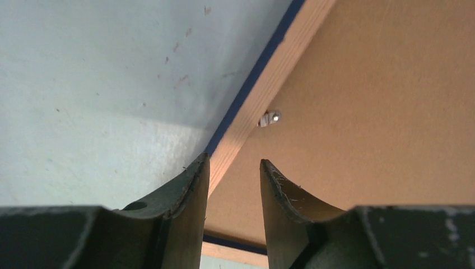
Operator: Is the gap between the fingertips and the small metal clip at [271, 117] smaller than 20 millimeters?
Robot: nope
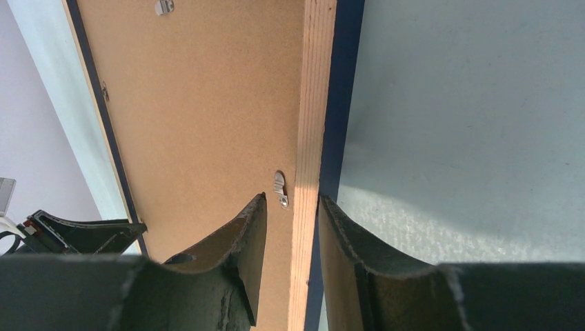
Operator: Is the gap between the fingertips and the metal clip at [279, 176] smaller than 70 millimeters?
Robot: yep
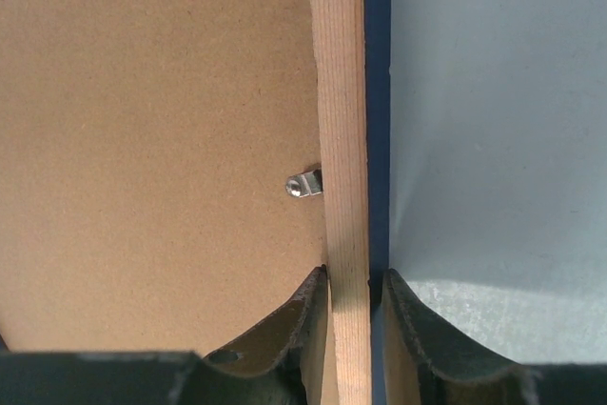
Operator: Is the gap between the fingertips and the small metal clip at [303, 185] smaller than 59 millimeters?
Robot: yep
